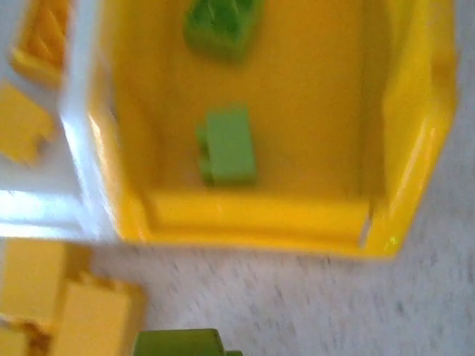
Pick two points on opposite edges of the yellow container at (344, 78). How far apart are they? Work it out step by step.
True span ≈ 12.0 cm
Edges: (90, 116), (452, 116)
Apparent span = 452 - 90 = 362 px
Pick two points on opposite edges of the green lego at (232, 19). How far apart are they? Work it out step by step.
True span ≈ 3.3 cm
Edges: (192, 7), (255, 26)
Apparent span = sqrt((255 - 192)^2 + (26 - 7)^2) = 66 px
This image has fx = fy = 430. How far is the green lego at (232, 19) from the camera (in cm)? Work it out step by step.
Distance = focal length * true span / apparent span = 430 * 3.3 / 66 = 21.5 cm
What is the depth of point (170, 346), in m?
0.09
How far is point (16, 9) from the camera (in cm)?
25.0
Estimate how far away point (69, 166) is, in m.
0.23
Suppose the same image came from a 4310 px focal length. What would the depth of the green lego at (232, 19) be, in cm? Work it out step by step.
Distance = focal length * true span / apparent span = 4310 * 3.3 / 66 = 215.5 cm
